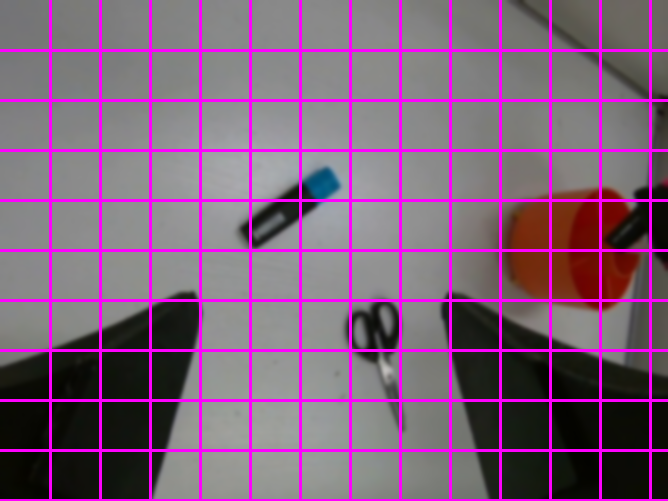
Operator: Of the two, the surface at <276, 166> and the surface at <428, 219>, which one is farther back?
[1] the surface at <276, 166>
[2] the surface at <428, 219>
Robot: [2]
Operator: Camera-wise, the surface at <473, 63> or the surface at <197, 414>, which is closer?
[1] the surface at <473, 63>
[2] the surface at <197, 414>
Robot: [2]
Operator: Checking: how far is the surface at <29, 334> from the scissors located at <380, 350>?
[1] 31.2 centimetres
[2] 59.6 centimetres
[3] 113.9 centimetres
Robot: [1]
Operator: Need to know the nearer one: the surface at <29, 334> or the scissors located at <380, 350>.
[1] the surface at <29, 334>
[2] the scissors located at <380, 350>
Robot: [1]
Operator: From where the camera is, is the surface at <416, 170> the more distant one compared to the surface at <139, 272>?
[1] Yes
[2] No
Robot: [1]
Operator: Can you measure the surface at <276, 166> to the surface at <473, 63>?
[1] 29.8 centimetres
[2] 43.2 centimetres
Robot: [1]
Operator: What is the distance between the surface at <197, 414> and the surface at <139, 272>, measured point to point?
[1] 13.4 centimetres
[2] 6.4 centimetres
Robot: [1]
